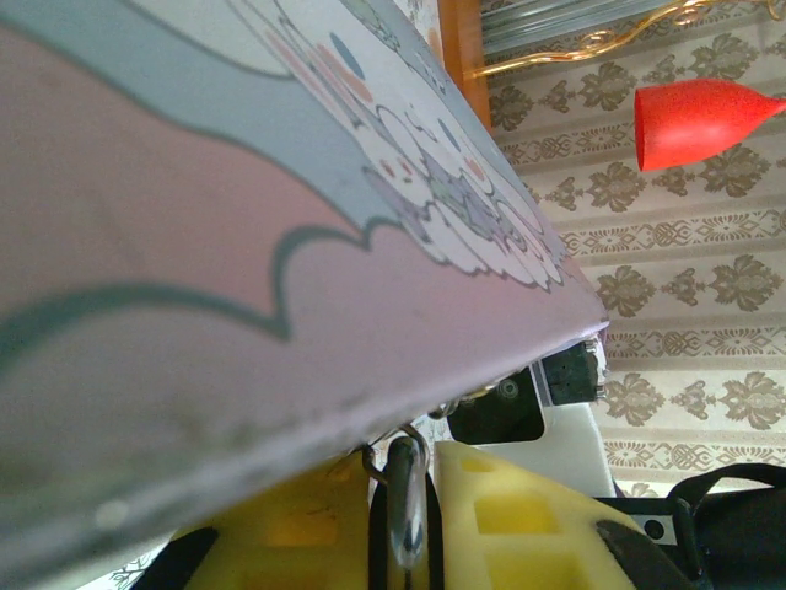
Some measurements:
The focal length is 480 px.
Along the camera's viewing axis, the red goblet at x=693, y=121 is 17 in out.
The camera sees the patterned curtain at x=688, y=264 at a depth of 23 in.
